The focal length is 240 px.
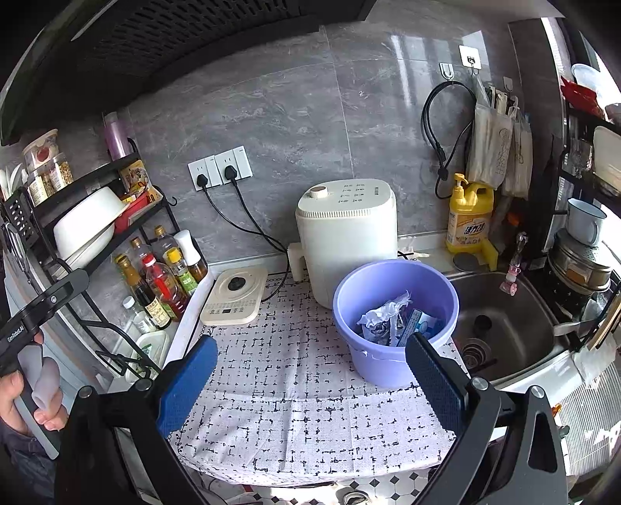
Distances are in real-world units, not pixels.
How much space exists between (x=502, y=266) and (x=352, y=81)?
0.636 metres

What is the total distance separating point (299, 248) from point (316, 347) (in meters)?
0.242

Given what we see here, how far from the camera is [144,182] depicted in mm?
549

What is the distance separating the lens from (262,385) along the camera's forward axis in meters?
0.434

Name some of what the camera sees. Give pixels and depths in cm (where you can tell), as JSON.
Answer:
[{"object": "cream air fryer", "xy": [349, 237], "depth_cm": 42.4}, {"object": "patterned cloth", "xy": [294, 407], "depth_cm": 38.2}, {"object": "steel sink", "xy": [512, 330]}, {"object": "white bowl", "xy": [87, 225]}, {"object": "lilac bucket", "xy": [392, 361], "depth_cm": 29.1}]

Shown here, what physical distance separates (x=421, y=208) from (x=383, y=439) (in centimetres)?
58.8

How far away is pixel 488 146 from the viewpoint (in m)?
0.424

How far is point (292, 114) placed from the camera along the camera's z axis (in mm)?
491

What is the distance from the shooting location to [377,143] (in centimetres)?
52.7

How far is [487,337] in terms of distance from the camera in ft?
1.750

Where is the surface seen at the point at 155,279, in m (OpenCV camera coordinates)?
(-0.419, 0.034, 0.544)

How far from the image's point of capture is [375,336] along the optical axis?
396 mm

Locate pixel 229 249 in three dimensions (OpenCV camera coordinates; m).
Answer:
(-0.257, -0.055, 0.726)

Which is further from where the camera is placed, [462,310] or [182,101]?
[462,310]

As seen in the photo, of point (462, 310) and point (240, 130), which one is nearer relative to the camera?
point (240, 130)

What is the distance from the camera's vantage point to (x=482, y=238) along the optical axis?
1.871 feet

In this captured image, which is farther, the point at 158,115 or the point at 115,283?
the point at 115,283

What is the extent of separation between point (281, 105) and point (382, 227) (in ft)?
1.250
